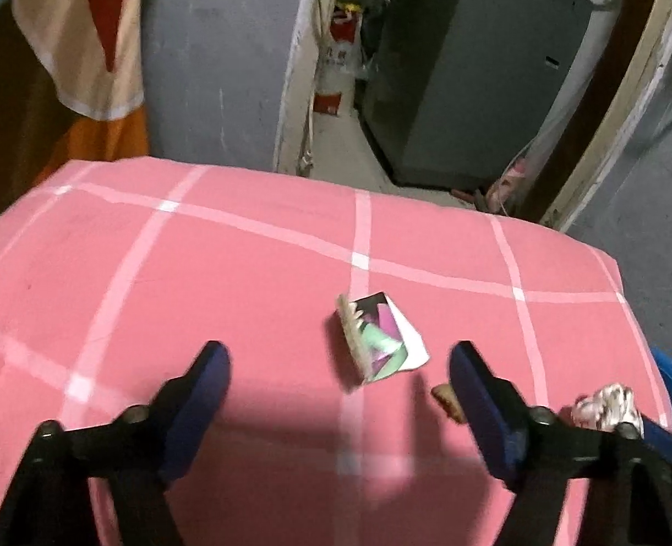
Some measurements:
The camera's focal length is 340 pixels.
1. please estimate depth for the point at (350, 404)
The depth is 130 mm.
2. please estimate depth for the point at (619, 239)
The depth is 648 mm.
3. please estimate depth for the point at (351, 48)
The depth is 1149 mm.
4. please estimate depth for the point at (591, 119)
The depth is 584 mm.
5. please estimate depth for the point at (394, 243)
The depth is 192 mm.
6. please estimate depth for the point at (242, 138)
The depth is 522 mm.
